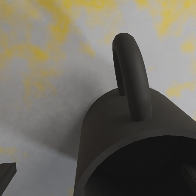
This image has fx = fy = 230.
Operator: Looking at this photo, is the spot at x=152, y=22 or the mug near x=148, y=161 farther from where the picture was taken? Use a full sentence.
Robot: For the spot at x=152, y=22 versus the mug near x=148, y=161, the deeper object is the mug near x=148, y=161.
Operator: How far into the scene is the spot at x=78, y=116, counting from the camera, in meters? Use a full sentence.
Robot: In camera coordinates, the spot at x=78, y=116 has a depth of 0.167 m.
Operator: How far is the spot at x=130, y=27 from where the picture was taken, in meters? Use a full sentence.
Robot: From the lens, the spot at x=130, y=27 is about 0.151 m away.
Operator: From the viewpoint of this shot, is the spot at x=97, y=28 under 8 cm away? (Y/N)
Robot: N
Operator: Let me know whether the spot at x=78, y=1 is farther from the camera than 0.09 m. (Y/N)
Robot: Y
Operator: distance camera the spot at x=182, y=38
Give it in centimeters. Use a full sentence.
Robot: The range from the camera to the spot at x=182, y=38 is 15.4 cm.
